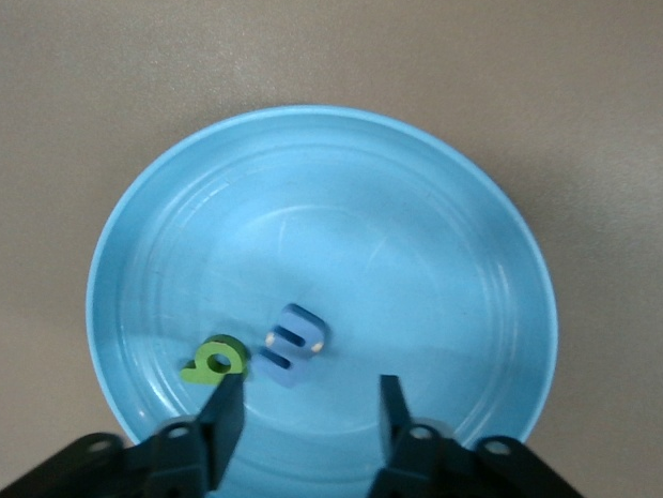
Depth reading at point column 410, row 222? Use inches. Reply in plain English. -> 7.1 inches from the camera.
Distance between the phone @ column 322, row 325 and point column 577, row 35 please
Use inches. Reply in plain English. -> I can't tell, because I don't see any phone.
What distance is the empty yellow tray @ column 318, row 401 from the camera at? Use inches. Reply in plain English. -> I don't see an empty yellow tray.
